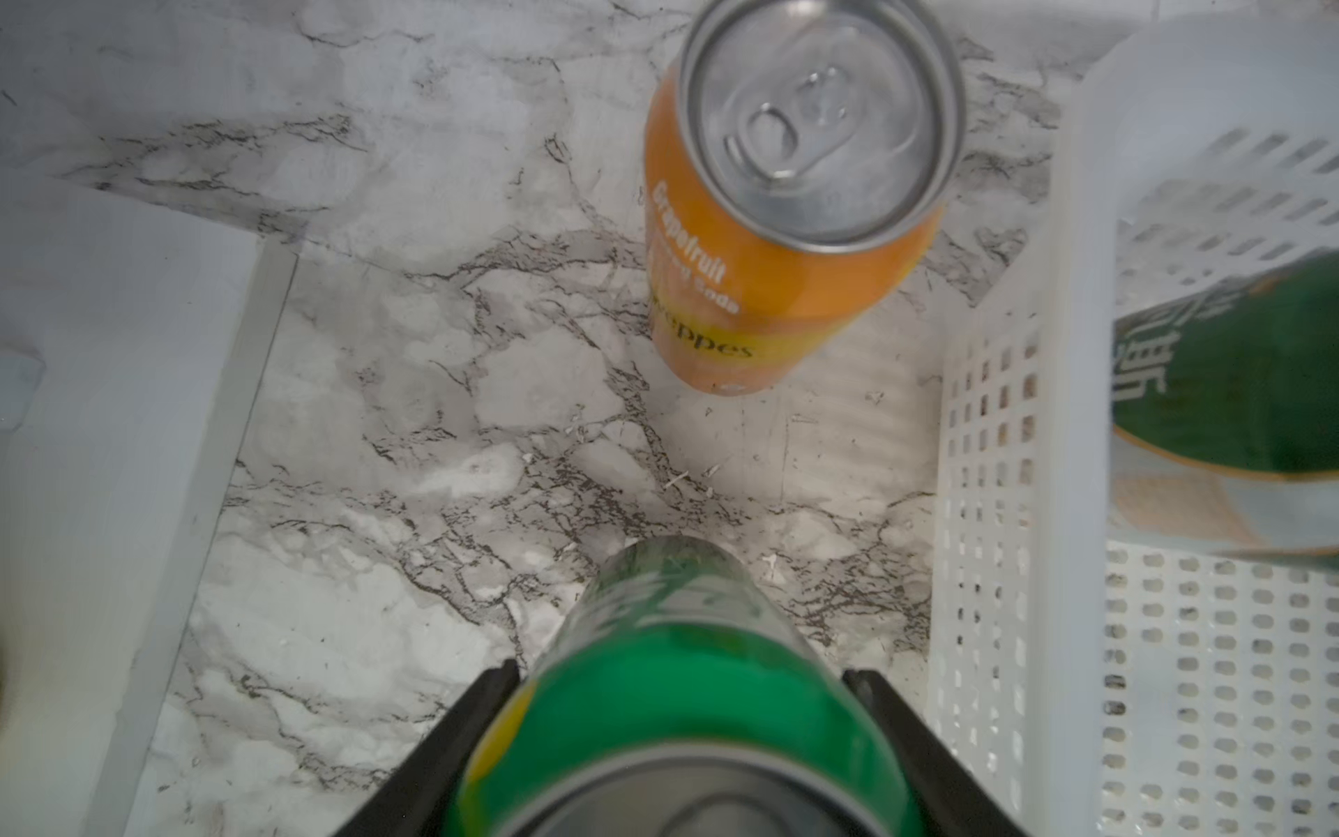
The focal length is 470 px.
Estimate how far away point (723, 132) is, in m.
0.084
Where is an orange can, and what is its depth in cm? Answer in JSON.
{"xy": [806, 106], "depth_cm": 8.5}
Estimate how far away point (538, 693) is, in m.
0.065
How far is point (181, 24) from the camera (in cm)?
19.7
